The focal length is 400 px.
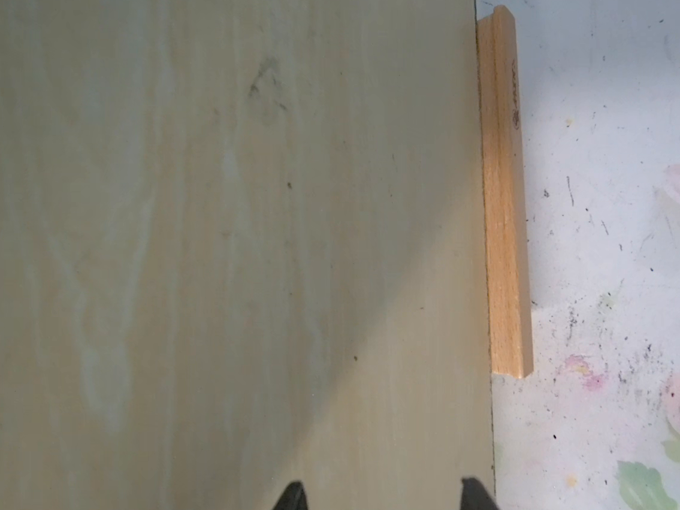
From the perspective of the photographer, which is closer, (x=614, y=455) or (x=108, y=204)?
(x=108, y=204)

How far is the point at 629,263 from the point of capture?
0.249 metres

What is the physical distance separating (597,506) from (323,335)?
10.01 inches

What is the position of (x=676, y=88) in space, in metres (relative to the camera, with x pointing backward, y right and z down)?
(-0.243, 0.215, -0.099)

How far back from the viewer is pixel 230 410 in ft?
0.345

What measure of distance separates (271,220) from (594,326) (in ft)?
0.789

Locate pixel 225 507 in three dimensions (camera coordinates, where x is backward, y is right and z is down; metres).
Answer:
(-0.103, -0.028, 0.059)

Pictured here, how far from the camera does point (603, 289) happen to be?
254 millimetres

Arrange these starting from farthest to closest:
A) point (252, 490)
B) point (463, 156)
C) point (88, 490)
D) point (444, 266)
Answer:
point (463, 156) → point (444, 266) → point (252, 490) → point (88, 490)

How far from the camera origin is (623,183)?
0.824ft

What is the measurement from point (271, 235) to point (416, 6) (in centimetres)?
13.1

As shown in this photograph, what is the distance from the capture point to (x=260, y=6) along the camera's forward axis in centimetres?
11.8

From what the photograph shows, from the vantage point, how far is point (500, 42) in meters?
0.223

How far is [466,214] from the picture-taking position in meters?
0.213

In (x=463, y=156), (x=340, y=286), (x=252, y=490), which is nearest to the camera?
(x=252, y=490)

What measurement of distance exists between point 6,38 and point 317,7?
87 millimetres

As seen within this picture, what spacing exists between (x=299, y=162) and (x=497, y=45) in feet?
0.538

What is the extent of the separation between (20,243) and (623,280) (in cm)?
29.9

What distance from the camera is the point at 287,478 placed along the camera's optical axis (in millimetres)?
117

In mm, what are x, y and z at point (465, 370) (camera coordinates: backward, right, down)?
(-207, 67, 57)

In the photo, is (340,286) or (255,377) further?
(340,286)

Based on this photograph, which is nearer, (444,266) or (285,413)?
(285,413)

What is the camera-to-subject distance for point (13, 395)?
0.075 meters
